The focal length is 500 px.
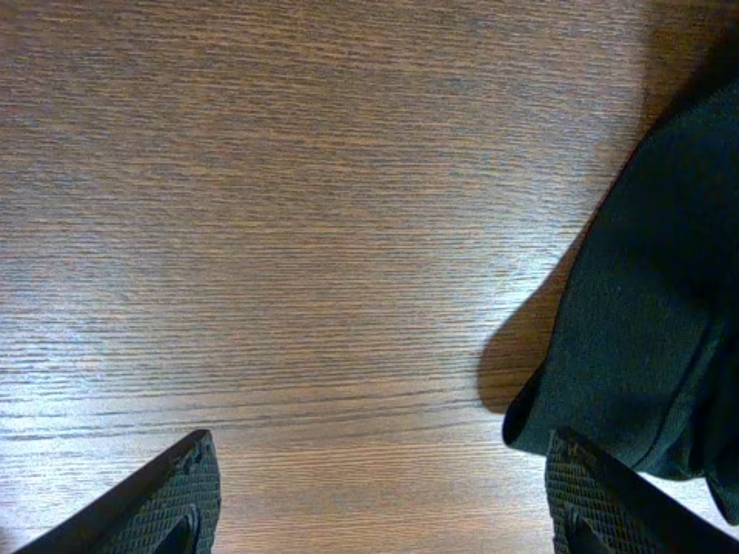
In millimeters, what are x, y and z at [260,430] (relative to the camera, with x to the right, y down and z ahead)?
(-44, 62, 204)

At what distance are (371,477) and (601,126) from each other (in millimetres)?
171

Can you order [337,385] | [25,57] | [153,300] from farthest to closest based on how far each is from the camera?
[337,385] > [153,300] > [25,57]

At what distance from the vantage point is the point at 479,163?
0.158 meters

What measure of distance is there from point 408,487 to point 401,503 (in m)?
0.012

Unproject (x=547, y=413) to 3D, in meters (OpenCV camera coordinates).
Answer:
(0.075, 0.058, 0.208)

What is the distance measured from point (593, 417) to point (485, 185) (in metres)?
0.119

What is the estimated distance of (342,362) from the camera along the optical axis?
19.1 cm

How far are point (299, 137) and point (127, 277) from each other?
7.3 cm

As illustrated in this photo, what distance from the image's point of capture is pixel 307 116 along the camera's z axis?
0.478 ft

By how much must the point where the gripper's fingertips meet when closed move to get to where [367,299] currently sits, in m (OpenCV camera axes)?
(-0.003, -0.026, 0.083)

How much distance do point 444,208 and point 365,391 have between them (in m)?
0.081

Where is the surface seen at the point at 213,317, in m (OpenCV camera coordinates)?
(-0.054, 0.014, 0.176)

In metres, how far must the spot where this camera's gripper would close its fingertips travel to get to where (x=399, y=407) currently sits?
0.113

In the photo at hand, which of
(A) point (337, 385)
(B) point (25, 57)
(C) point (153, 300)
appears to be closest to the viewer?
(B) point (25, 57)

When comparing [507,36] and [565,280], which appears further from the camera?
[565,280]

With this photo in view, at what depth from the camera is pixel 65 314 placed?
169 millimetres

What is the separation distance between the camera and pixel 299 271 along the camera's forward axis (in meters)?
0.170

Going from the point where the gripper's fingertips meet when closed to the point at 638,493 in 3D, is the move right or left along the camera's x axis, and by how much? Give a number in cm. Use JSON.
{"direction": "right", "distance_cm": 3.4}

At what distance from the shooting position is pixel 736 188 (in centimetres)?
16.8

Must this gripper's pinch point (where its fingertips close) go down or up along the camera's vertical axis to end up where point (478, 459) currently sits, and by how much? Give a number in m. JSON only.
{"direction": "down", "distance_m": 0.050}

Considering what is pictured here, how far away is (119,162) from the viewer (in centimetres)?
14.7

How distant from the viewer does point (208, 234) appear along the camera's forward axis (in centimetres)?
16.0

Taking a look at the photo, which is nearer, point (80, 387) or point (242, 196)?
point (242, 196)

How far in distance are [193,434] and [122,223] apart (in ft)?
0.300

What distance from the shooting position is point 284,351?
0.609ft

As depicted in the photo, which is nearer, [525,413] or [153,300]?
[153,300]
